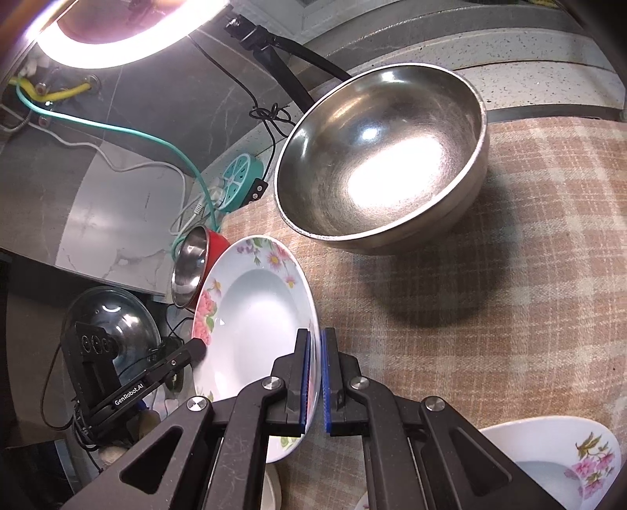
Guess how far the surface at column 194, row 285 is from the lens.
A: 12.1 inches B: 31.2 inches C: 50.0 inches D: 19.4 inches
A

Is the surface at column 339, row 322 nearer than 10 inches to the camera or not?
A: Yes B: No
A

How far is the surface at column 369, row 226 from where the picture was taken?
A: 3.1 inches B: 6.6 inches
B

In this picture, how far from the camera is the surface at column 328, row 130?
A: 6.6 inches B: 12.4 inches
A

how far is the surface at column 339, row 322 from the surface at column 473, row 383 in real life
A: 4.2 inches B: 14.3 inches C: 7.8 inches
A

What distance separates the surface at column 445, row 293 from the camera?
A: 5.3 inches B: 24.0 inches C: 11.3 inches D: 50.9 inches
A

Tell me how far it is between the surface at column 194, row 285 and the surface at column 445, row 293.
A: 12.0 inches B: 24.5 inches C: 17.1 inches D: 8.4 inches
A

